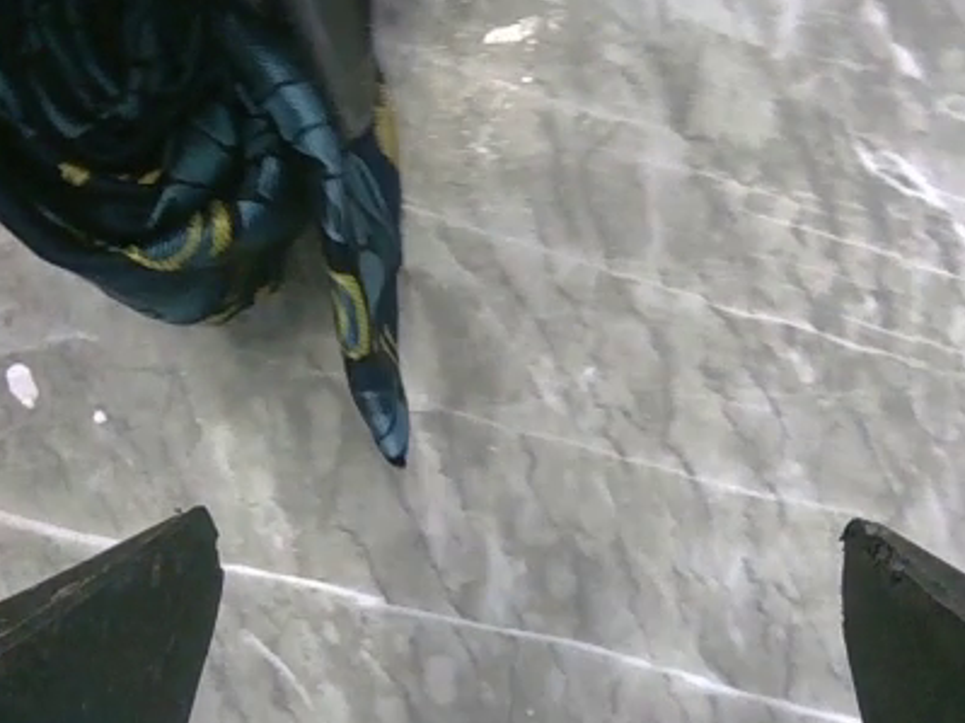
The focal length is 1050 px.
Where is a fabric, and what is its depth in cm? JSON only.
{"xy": [126, 112], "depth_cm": 15.5}
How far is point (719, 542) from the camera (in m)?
0.213
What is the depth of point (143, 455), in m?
0.202
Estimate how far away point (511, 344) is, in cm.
20.6
